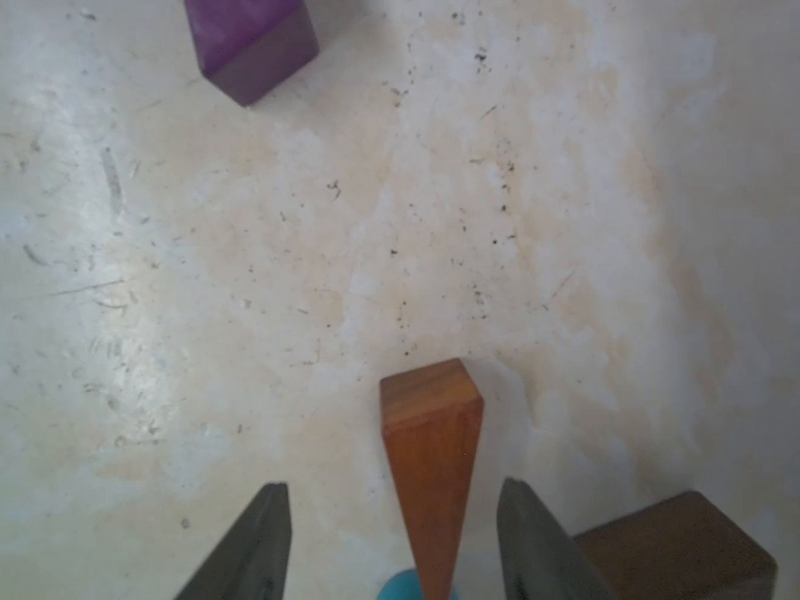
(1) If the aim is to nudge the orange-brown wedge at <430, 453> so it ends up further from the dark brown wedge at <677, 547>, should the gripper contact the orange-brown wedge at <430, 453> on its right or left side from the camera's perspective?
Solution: right
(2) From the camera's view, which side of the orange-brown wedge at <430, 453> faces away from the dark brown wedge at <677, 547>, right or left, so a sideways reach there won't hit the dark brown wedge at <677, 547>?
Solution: left
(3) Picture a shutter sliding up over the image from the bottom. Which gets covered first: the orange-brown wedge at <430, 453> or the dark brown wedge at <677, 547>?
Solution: the dark brown wedge
